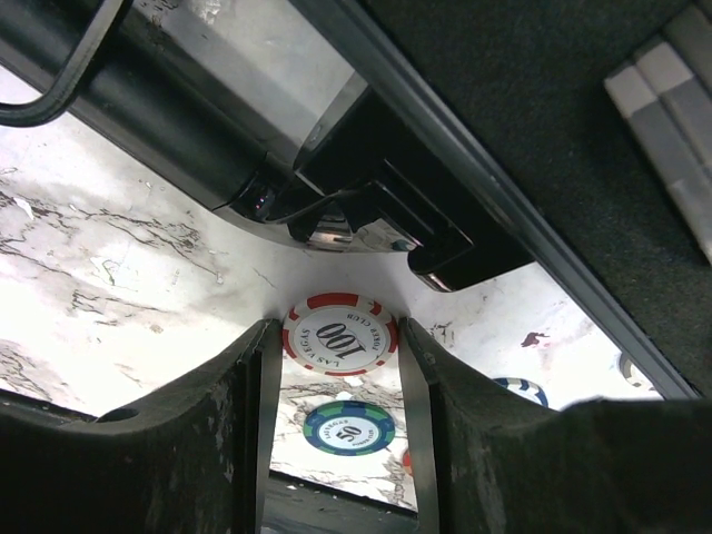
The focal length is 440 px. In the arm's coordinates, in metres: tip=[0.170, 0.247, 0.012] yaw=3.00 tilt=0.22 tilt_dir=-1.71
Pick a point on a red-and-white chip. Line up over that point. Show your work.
Red-and-white chip: pixel (339, 334)
Going straight down, the gripper lands at: (342, 327)
Error right in the picture ≈ -0.002 m
Error up in the picture ≈ -0.002 m
Picture right, in the arm's axes = (cos(yaw), sin(yaw)) = (cos(3.00), sin(3.00)) = (-0.990, 0.141)
Picture up, in the arm's axes = (-sin(yaw), cos(yaw)) = (-0.141, -0.990)
Move = error right * picture right + error up * picture up = -0.002 * (-0.990, 0.141) + (-0.002) * (-0.141, -0.990) = (0.002, 0.002) m
Goal = tip + move = (0.170, 0.247) + (0.002, 0.002) = (0.172, 0.249) m
Distance to move = sqrt(0.002^2 + 0.002^2) = 0.003 m
Lined up to begin with (within 0.02 m)? 0.003 < 0.02, so yes
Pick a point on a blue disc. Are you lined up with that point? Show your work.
Blue disc: pixel (342, 427)
Going straight down, the gripper lands at: (342, 327)
Error right in the picture ≈ -0.003 m
Error up in the picture ≈ -0.061 m
Picture right, in the arm's axes = (cos(yaw), sin(yaw)) = (cos(3.00), sin(3.00)) = (-0.990, 0.141)
Picture up, in the arm's axes = (-sin(yaw), cos(yaw)) = (-0.141, -0.990)
Move = error right * picture right + error up * picture up = -0.003 * (-0.990, 0.141) + (-0.061) * (-0.141, -0.990) = (0.012, 0.060) m
Goal = tip + move = (0.170, 0.247) + (0.012, 0.060) = (0.182, 0.307) m
Distance to move = sqrt(0.012^2 + 0.060^2) = 0.061 m
Lined up (within 0.02 m)? 0.061 >= 0.02, so no
